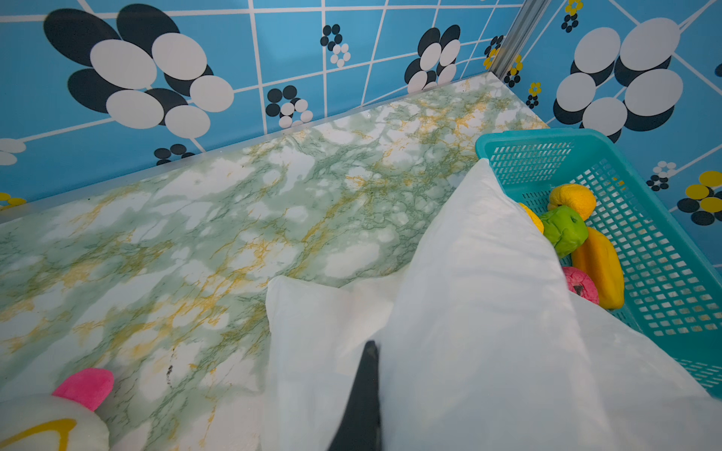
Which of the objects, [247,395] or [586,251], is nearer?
[247,395]

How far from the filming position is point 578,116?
585 mm

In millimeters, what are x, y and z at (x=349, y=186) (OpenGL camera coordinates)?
(-43, 34, -416)

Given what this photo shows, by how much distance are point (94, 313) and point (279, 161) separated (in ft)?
0.899

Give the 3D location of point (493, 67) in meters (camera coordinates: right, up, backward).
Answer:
(0.312, 0.352, -0.676)

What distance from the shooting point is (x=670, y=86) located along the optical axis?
0.453 m

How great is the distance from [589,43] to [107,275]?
886 mm

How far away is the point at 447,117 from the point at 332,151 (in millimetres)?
260

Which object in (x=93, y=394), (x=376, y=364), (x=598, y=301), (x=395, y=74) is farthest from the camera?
(x=395, y=74)

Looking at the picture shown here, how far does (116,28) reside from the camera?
0.270 m

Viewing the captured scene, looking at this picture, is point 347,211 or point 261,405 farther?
point 347,211

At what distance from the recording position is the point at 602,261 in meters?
0.365

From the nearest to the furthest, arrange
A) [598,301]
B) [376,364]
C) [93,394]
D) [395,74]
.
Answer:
[376,364] → [93,394] → [598,301] → [395,74]

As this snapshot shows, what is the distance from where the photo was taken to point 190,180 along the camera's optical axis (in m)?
0.374

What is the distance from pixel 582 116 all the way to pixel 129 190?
2.830 feet

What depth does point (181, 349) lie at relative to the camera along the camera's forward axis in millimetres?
279

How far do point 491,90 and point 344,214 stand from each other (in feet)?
1.575

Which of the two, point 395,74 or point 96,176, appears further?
point 395,74

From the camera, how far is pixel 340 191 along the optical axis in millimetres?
409

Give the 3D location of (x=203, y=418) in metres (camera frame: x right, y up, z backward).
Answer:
(-0.175, -0.198, -0.256)

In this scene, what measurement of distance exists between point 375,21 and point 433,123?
20.1 cm

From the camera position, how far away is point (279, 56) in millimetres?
380

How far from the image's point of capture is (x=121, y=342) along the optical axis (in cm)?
27.4
